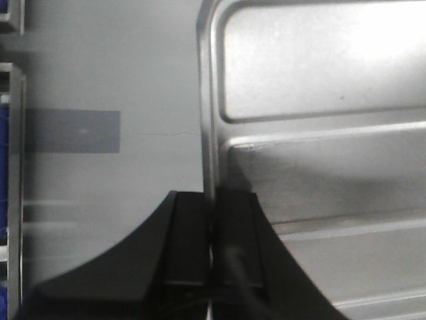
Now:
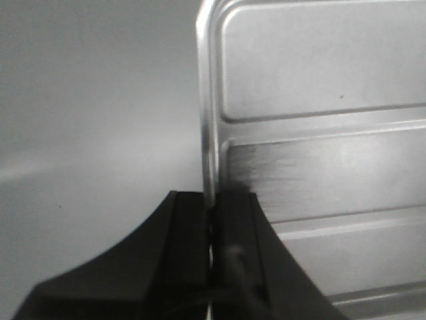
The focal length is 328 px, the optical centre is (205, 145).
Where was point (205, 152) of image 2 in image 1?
[205, 152]
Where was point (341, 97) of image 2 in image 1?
[342, 97]
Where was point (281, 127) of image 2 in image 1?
[281, 127]
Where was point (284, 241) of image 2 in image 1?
[285, 242]
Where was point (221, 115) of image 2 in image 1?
[222, 115]
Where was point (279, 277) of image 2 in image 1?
on the gripper
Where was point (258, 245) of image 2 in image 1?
on the gripper
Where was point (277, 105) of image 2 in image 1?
[277, 105]
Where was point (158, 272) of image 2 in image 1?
on the gripper
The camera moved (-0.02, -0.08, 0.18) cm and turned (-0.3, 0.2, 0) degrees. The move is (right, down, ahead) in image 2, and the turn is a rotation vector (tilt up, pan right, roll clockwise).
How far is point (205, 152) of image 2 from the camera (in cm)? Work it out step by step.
In image 1: (205, 152)
Lens distortion: small
Without the rotation = (205, 152) rotated by (0.3, -0.2, 0) degrees = (204, 150)
Disparity in y = 150 - 152 = -2 px, too small to triangulate
Depth by eye: about 11.7 cm
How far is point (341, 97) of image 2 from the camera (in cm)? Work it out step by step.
In image 1: (342, 97)
Lens distortion: small
Without the rotation = (342, 97) rotated by (0.3, -0.2, 0) degrees = (341, 95)
Disparity in y = 95 - 97 = -2 px, too small to triangulate
Depth by eye: about 11.5 cm
